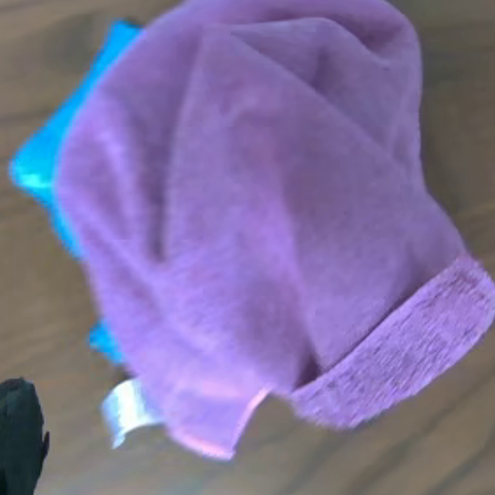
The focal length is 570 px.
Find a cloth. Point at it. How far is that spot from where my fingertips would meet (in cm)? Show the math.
Where the fingertips would meet: at (309, 425), depth ≈ 9.5 cm
Cloth: at (289, 282), depth ≈ 22.3 cm
Ahead = object depth - fingertip depth = 22.3 - 9.5 = 12.8 cm
Right of the fingertips ≈ -0.8 cm
Down from the fingertips ≈ -0.9 cm
Distance = sqrt(ahead^2 + right^2 + down^2) = sqrt(12.8^2 + (-0.8)^2 + (-0.9)^2) = 12.9 cm
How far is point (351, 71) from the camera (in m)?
0.25
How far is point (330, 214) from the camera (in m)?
0.21
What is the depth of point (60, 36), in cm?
30.2
